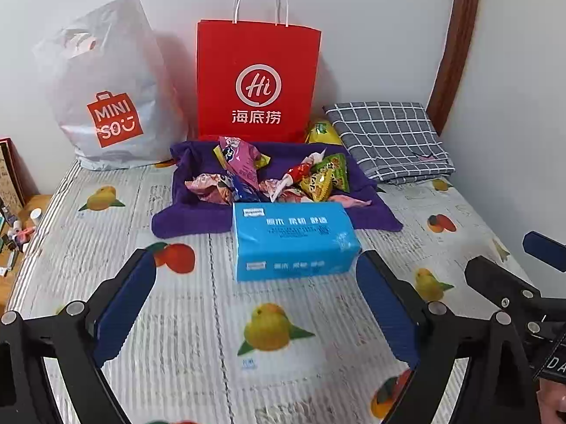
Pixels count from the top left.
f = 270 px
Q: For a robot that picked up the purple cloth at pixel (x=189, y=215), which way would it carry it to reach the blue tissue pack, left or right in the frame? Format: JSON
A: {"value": "right"}
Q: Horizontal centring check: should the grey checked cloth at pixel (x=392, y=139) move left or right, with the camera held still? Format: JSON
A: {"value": "left"}
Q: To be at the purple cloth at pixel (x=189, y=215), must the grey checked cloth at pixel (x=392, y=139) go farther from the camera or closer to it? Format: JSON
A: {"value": "closer"}
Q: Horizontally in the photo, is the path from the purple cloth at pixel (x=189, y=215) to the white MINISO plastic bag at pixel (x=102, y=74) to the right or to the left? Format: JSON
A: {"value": "left"}
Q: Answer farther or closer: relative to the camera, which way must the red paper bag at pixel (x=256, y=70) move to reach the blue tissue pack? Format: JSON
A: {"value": "closer"}
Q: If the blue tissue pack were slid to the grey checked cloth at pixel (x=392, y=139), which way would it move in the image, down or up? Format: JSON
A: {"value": "up"}
